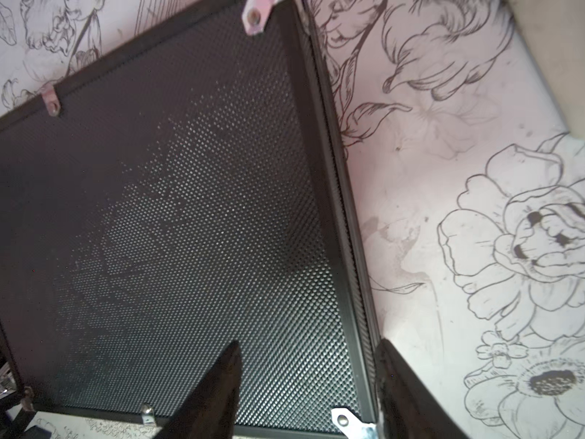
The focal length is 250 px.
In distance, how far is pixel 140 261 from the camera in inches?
5.94

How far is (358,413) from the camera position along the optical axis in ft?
0.377

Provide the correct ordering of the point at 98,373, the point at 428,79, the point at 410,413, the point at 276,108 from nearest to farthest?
the point at 410,413, the point at 276,108, the point at 428,79, the point at 98,373

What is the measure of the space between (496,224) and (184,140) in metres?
0.175

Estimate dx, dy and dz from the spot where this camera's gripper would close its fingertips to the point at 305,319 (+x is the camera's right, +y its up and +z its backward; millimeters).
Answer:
(0, 5, -22)

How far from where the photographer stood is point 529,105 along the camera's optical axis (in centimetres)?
11.8

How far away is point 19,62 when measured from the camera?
0.823ft

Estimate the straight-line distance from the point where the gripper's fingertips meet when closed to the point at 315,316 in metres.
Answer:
0.022

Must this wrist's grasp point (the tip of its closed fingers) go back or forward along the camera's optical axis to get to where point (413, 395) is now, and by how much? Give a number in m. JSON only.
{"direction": "back", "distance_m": 0.030}

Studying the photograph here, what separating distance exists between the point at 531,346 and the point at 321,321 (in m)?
0.131

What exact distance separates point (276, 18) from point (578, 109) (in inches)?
5.85

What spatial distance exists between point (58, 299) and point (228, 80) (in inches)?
7.49

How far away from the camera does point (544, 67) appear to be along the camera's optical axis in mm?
111

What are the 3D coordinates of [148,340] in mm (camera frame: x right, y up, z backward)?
(-88, -69, -159)

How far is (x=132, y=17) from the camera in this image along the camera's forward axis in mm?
196

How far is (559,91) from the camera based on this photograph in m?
0.110

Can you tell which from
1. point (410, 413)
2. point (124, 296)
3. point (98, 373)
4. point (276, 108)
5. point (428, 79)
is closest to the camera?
point (410, 413)

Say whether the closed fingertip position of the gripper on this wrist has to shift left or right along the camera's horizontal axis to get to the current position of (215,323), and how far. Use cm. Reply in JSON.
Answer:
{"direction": "left", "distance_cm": 4.8}

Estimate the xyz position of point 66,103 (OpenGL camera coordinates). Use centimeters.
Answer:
(-13.2, 6.3, -15.2)

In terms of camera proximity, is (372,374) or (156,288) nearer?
(372,374)

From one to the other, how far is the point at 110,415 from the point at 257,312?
15.3 centimetres

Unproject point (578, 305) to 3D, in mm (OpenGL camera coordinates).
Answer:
(157, -44, -125)

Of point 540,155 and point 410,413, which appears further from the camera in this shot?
point 540,155

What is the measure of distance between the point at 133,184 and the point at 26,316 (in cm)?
15.9

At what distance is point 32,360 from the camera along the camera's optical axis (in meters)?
0.213

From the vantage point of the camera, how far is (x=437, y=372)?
159 mm

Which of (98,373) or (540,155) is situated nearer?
(540,155)
